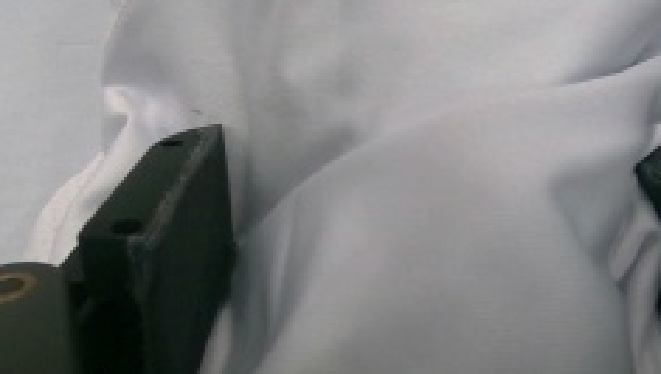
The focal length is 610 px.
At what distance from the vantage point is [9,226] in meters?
0.12

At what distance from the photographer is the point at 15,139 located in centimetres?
13.1

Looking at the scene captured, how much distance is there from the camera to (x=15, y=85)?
0.14 metres

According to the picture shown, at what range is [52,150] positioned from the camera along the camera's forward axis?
131mm

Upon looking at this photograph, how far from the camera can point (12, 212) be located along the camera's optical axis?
126 millimetres

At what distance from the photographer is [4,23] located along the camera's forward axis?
140 mm

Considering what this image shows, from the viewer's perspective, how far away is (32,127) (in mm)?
132

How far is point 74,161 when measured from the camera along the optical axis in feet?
0.43

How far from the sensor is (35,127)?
0.13 m

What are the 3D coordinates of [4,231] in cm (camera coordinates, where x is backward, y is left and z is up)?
(-12.5, 6.5, -0.9)

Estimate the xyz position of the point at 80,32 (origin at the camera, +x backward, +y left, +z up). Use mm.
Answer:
(-139, 54, 34)
